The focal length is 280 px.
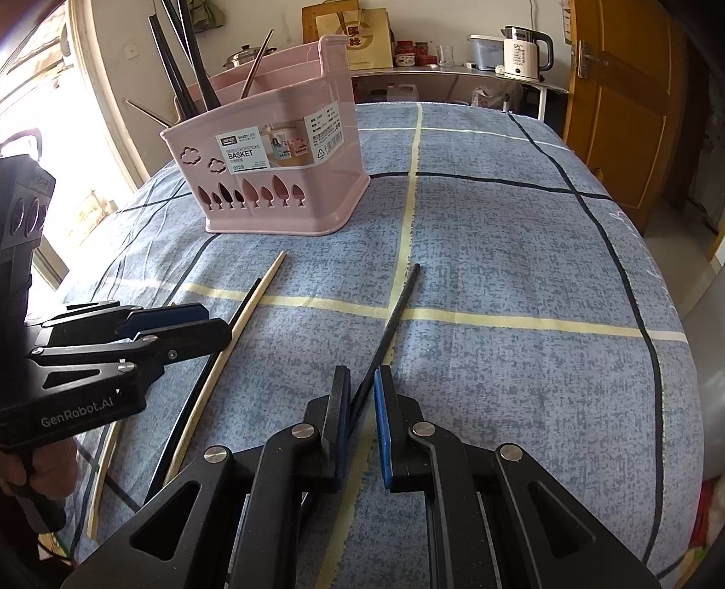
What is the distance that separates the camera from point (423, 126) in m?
0.339

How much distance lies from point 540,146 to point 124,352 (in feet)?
1.471

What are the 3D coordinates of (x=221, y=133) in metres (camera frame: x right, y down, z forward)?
(-0.096, -0.111, 0.153)

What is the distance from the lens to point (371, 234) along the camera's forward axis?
0.622 feet

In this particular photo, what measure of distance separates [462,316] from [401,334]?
33mm

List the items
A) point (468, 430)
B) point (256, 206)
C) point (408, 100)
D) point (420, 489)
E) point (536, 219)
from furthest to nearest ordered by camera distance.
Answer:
point (408, 100), point (256, 206), point (536, 219), point (468, 430), point (420, 489)

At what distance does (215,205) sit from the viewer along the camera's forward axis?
0.215 m

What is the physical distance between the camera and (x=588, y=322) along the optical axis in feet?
0.396

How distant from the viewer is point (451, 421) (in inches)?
4.25

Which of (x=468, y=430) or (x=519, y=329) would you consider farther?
(x=519, y=329)

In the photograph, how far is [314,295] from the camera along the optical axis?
16.2 cm

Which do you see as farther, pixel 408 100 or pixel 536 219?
pixel 408 100

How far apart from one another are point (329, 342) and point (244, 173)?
13.7 cm

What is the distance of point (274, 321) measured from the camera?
0.155 m

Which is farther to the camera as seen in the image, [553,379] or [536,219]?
[536,219]

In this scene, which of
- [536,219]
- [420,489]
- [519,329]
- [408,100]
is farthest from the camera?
[408,100]

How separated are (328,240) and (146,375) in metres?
0.145

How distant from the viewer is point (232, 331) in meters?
0.150

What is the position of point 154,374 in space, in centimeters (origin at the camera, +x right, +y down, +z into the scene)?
(-8.5, 3.2, 9.0)

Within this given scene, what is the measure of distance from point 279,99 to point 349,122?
78 mm

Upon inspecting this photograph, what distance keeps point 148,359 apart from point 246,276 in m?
0.103

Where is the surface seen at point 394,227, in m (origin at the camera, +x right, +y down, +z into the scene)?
(0.022, -0.046, 0.191)

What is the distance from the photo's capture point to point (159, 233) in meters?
0.255
